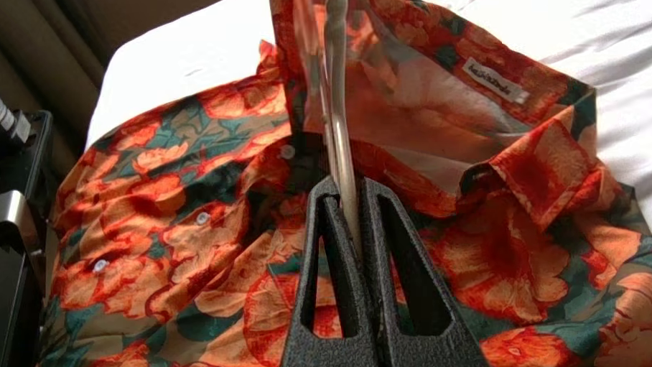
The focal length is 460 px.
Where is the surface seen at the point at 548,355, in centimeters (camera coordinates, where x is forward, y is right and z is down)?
(25.3, 12.4, 9.6)

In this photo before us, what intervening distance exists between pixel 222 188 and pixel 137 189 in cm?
11.7

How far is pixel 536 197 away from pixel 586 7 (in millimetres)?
320

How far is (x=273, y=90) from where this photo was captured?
568 mm

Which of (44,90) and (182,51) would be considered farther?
(44,90)

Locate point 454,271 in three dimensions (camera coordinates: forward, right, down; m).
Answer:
(0.327, 0.091, 0.063)

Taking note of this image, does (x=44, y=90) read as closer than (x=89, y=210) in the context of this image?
No

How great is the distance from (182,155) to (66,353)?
240mm

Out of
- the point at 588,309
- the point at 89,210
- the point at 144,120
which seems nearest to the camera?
the point at 588,309

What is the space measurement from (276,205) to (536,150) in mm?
211

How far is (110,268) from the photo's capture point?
0.419m

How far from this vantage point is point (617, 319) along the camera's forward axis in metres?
0.248

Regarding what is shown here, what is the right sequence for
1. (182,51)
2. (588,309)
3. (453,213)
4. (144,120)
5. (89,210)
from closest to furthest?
1. (588,309)
2. (453,213)
3. (89,210)
4. (144,120)
5. (182,51)

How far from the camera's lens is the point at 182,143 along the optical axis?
0.547m

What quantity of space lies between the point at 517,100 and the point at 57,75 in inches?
62.54

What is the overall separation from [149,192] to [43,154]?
0.846ft

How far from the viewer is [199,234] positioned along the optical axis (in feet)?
1.381

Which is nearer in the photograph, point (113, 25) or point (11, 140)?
point (11, 140)

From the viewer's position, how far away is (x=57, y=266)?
48.9 cm

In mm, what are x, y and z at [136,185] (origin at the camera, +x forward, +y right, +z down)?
(505, -208, 3)

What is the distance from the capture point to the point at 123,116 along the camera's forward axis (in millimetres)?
657

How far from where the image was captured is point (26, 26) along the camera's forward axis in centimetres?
143.3

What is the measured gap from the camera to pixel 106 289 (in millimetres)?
399
